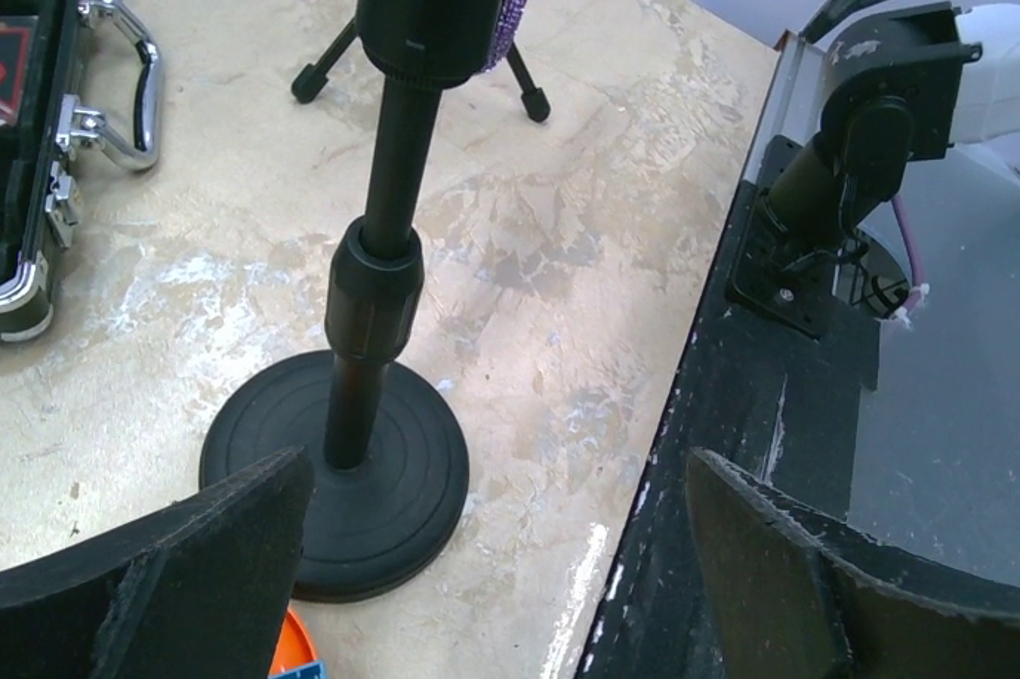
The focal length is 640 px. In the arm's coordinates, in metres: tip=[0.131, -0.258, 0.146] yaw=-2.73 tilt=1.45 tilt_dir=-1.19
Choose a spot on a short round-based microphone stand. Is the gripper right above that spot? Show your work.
Short round-based microphone stand: pixel (341, 403)
Spot straight below the gripper: (412, 604)
Gap right in the picture ≈ -0.039 m
Gap up in the picture ≈ 0.043 m
Picture right, in the arm's axes = (cos(yaw), sin(yaw)) = (cos(-2.73), sin(-2.73)) = (-0.916, -0.400)
Picture up, in the arm's axes = (-sin(yaw), cos(yaw)) = (0.400, -0.916)
Move = gap right · picture right + gap up · picture up = -0.039 · (-0.916, -0.400) + 0.043 · (0.400, -0.916) = (0.053, -0.024) m
Target = tip + move = (0.131, -0.258) + (0.053, -0.024) = (0.184, -0.282) m
Length of the move = √(0.053² + (-0.024)²) = 0.058 m
Lined up (within 0.02 m)? 0.058 ≥ 0.02, so no
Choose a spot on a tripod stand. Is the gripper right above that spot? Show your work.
Tripod stand: pixel (311, 82)
Spot straight below the gripper: (412, 604)
Gap right in the picture ≈ -0.095 m
Gap up in the picture ≈ 0.285 m
Picture right, in the arm's axes = (cos(yaw), sin(yaw)) = (cos(-2.73), sin(-2.73)) = (-0.916, -0.400)
Picture up, in the arm's axes = (-sin(yaw), cos(yaw)) = (0.400, -0.916)
Move = gap right · picture right + gap up · picture up = -0.095 · (-0.916, -0.400) + 0.285 · (0.400, -0.916) = (0.201, -0.223) m
Target = tip + move = (0.131, -0.258) + (0.201, -0.223) = (0.332, -0.481) m
Length of the move = √(0.201² + (-0.223)²) = 0.300 m
Lined up (within 0.02 m)? 0.300 ≥ 0.02, so no
